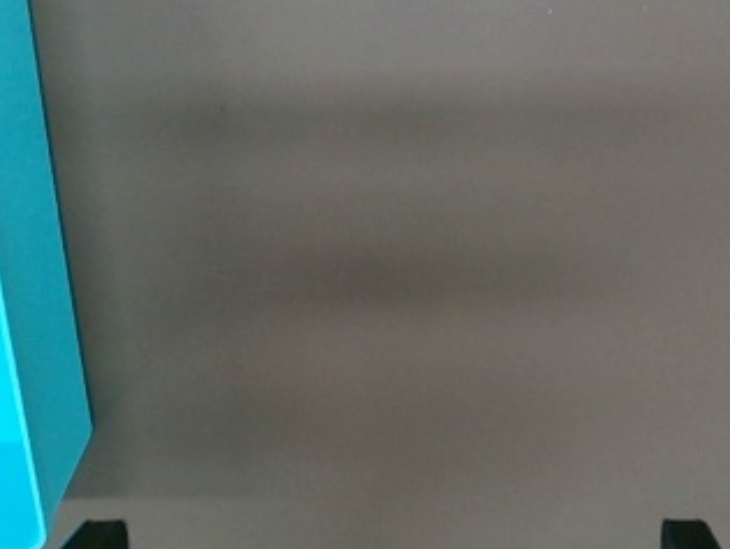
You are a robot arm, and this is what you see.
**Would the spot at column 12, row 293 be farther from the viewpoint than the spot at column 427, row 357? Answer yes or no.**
no

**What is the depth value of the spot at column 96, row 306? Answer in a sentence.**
The distance from the camera to the spot at column 96, row 306 comes out to 23.1 inches.

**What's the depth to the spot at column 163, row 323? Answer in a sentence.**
In this image, the depth of the spot at column 163, row 323 is roughly 23.1 inches.

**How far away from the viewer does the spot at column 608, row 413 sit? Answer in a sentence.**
The camera sees the spot at column 608, row 413 at a depth of 23.4 inches.

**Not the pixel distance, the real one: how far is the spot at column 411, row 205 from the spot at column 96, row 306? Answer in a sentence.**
The direct distance between the spot at column 411, row 205 and the spot at column 96, row 306 works out to 8.2 inches.

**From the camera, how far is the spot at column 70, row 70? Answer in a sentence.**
Looking through the camera, the spot at column 70, row 70 is about 20.8 inches away.

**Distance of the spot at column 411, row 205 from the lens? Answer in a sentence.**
Looking through the camera, the spot at column 411, row 205 is about 21.5 inches away.

